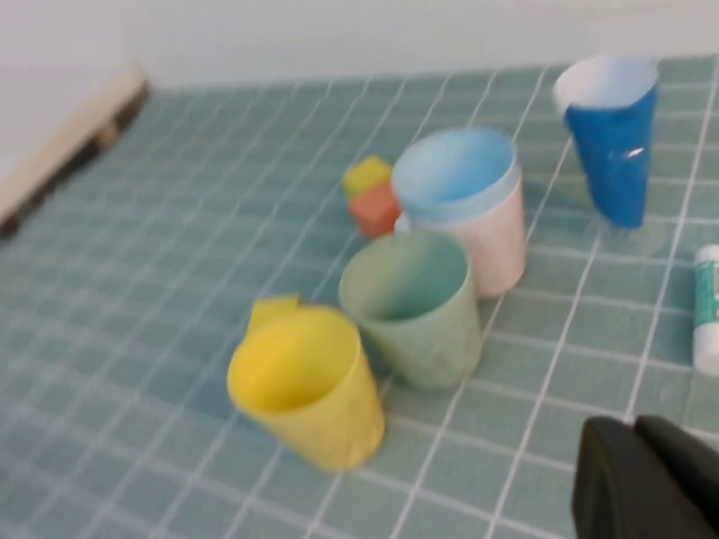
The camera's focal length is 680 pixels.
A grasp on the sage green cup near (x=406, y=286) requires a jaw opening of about 2.7 inches.
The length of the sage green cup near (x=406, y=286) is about 3.9 inches.
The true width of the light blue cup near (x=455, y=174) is 2.9 inches.
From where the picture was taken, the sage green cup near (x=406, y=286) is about 17.1 inches away.
